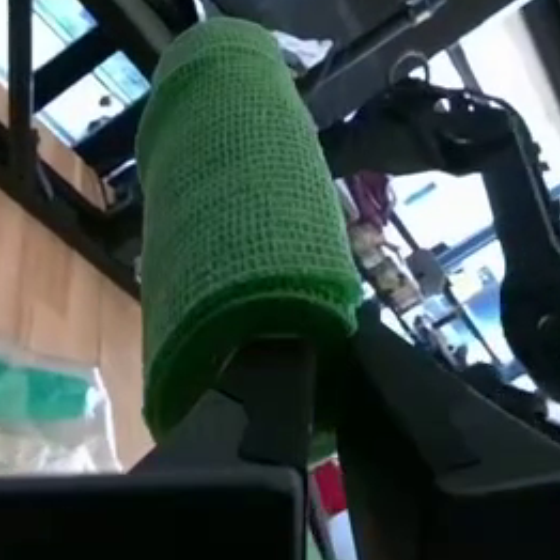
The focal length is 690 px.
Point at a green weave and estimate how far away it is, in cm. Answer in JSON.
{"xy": [251, 274], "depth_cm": 9.3}
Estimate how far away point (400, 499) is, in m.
0.067
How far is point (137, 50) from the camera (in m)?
0.995
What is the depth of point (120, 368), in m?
0.679
